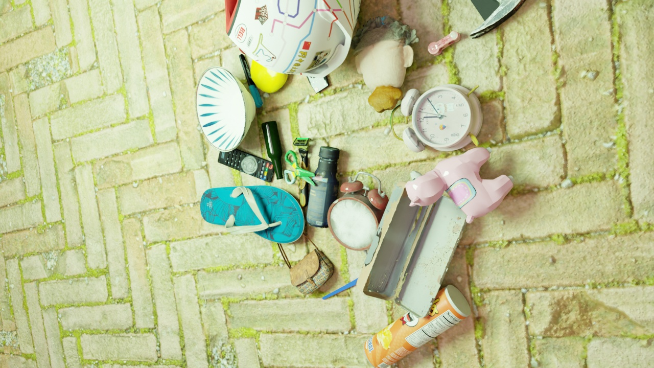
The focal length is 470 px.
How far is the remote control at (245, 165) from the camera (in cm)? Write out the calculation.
Edges: (219, 152), (273, 173)
True size across the line of sight ≈ 12.8 cm
Size in the image = √((273 - 219)² + (173 - 152)²) = 58 px
Distance from the camera = focal length · true size / size in the image = 470 · 12.8 / 58 = 103.7 cm
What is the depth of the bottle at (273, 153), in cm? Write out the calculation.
Edges: (268, 121), (280, 178)
True size across the line of sight ≈ 12.5 cm
Size in the image = √((280 - 268)² + (178 - 121)²) = 58 px
Distance from the camera = focal length · true size / size in the image = 470 · 12.5 / 58 = 101.3 cm
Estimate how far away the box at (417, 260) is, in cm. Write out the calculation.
Edges: (445, 196), (399, 305)
True size across the line of sight ≈ 20.8 cm
Size in the image = √((445 - 399)² + (305 - 196)²) = 118 px
Distance from the camera = focal length · true size / size in the image = 470 · 20.8 / 118 = 82.8 cm
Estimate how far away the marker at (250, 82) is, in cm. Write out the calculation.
Edges: (239, 54), (260, 107)
True size across the line of sight ≈ 12.3 cm
Size in the image = √((260 - 239)² + (107 - 54)²) = 57 px
Distance from the camera = focal length · true size / size in the image = 470 · 12.3 / 57 = 101.4 cm
